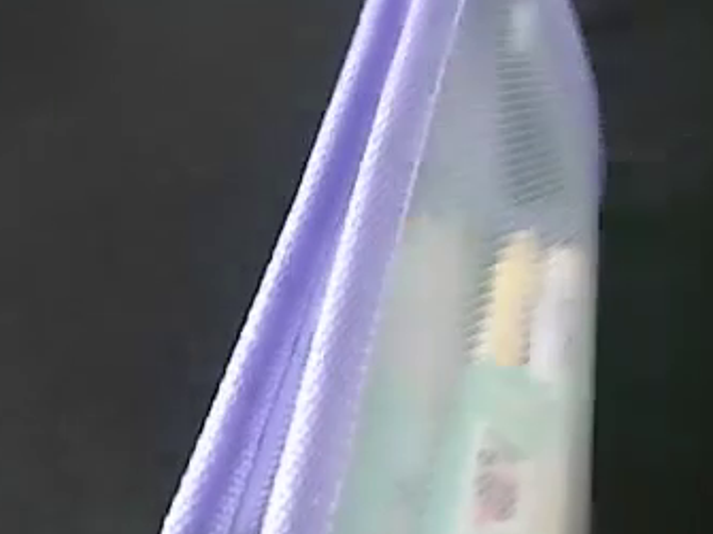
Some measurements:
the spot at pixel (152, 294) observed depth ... 296 mm
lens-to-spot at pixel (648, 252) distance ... 275 mm
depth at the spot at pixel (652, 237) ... 277 mm
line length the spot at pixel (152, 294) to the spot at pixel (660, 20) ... 180 mm
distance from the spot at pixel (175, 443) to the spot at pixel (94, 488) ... 26 mm
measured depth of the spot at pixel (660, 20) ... 318 mm
